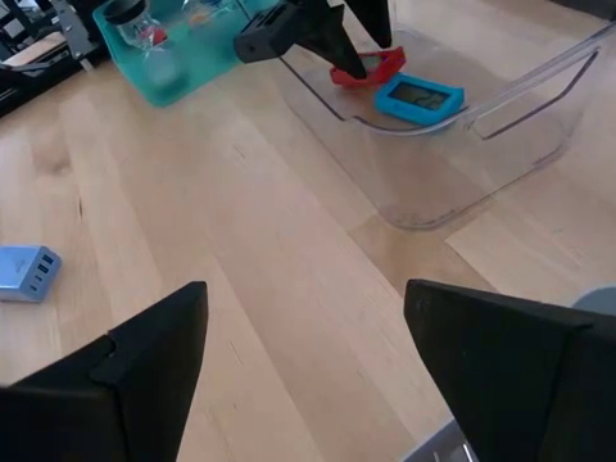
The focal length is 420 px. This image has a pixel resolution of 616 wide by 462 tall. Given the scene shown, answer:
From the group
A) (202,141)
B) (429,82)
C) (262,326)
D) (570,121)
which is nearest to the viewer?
(262,326)

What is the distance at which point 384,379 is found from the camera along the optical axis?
250 mm

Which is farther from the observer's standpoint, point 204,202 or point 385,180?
point 204,202

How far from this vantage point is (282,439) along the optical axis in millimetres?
243

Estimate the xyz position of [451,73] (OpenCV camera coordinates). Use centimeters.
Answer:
(12.6, -14.0, 38.0)

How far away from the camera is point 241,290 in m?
0.31

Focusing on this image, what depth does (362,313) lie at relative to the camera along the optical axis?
10.84 inches

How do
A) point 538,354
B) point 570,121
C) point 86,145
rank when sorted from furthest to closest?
1. point 86,145
2. point 570,121
3. point 538,354

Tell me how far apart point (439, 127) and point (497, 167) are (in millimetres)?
128

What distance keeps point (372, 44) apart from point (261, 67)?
0.425 feet

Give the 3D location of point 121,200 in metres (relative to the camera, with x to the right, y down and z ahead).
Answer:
(-0.184, -0.030, 0.396)

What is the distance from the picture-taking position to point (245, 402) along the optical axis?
10.23 inches

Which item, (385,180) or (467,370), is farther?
(385,180)

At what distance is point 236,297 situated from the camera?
0.30m

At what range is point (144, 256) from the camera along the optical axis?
13.73 inches

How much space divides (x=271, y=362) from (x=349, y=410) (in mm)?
57

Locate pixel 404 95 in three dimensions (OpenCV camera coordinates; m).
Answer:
(0.080, -0.113, 0.356)

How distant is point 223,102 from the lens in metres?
0.44

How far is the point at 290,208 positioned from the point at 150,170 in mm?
168

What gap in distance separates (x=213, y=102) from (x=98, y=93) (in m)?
0.20

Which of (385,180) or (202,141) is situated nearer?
(385,180)

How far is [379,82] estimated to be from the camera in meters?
0.39

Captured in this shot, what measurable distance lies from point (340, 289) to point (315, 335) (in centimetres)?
3.6
